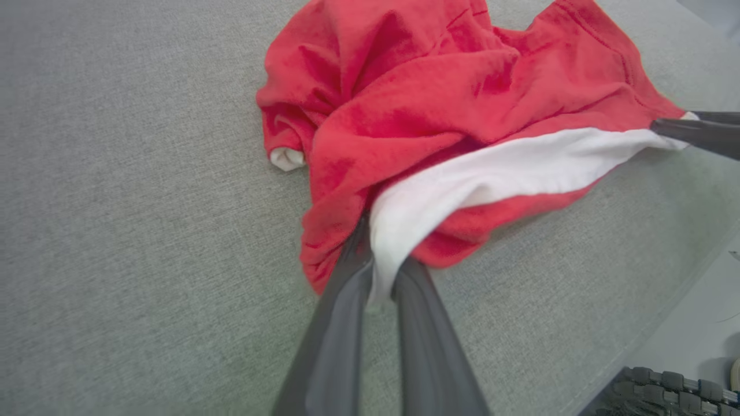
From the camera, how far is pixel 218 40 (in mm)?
189

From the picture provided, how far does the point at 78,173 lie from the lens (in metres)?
0.135

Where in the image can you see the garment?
[415, 104]

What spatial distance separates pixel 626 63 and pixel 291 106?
0.858 feet

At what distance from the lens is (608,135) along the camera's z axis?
0.558ft

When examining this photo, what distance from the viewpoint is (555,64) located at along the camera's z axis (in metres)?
0.193

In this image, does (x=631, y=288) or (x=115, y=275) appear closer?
(x=115, y=275)

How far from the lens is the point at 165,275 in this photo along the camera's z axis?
121 mm

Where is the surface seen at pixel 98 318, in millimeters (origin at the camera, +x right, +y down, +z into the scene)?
(-111, 50, 111)

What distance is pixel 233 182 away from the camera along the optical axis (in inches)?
5.63

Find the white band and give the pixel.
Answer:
[520,167]

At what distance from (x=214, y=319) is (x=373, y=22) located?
0.467ft

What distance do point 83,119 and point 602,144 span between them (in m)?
0.300

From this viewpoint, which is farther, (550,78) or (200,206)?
(550,78)

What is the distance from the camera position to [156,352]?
110 mm

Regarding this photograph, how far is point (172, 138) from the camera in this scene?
5.88 inches

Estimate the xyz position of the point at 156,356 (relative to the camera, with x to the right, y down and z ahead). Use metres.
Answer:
(-0.085, 0.064, 0.109)

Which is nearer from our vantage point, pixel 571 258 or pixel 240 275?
pixel 240 275

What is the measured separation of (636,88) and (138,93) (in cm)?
35.1
